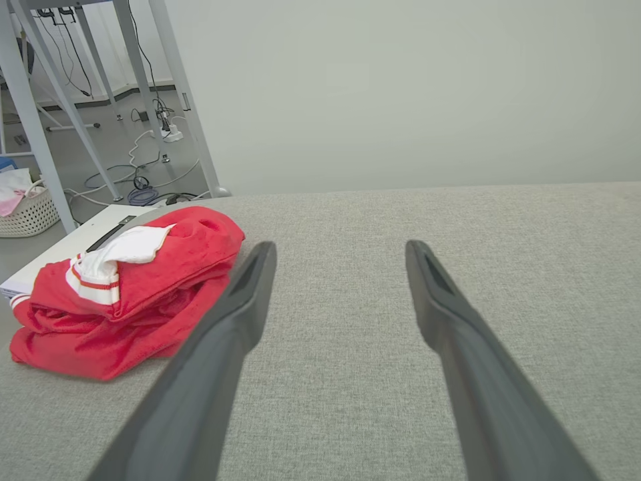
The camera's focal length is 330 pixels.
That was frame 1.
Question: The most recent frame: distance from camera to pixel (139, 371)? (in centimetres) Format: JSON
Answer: {"result_cm": 25.8}

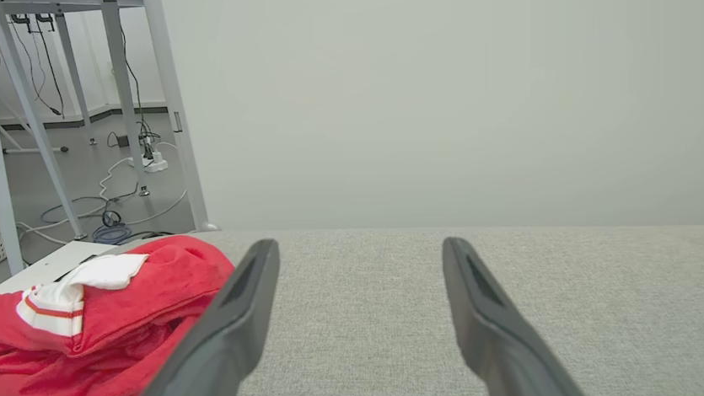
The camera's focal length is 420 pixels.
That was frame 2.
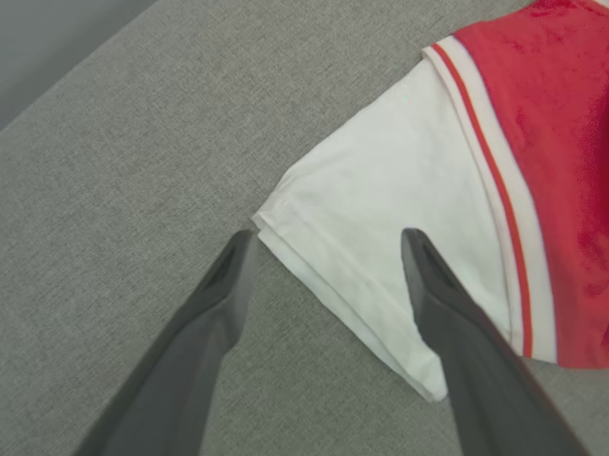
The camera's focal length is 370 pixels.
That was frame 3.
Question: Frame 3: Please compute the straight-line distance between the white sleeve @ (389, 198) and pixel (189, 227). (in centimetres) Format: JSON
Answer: {"result_cm": 10.0}

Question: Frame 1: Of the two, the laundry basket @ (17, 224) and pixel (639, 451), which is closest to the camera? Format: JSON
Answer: {"result": "pixel (639, 451)"}

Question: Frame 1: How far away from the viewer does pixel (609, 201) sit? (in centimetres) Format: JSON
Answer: {"result_cm": 38.6}

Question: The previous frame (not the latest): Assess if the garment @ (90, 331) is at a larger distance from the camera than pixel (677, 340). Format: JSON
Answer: {"result": false}

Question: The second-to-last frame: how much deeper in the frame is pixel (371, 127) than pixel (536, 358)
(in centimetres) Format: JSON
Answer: {"result_cm": 61.6}

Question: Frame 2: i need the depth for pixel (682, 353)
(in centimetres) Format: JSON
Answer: {"result_cm": 27.6}

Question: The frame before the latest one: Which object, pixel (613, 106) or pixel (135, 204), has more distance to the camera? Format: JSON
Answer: {"result": "pixel (135, 204)"}

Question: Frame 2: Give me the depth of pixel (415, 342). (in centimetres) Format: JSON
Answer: {"result_cm": 29.6}

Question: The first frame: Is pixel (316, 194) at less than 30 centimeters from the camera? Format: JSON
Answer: {"result": false}

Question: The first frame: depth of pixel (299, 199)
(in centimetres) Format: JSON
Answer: {"result_cm": 46.1}

